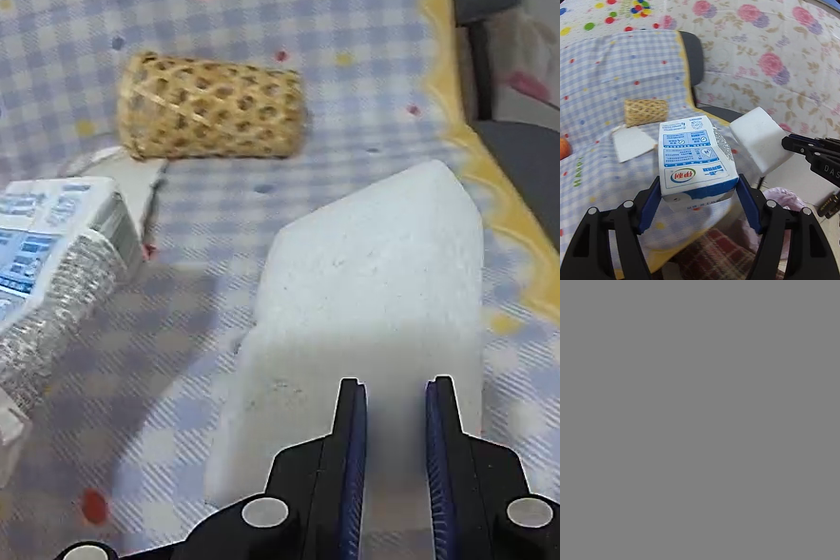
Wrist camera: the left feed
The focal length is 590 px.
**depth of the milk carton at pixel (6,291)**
17.4 cm

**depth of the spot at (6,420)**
15.1 cm

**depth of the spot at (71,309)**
17.3 cm

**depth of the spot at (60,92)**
48.5 cm

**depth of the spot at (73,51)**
46.7 cm

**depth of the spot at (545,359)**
24.1 cm

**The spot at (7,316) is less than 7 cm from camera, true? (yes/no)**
no

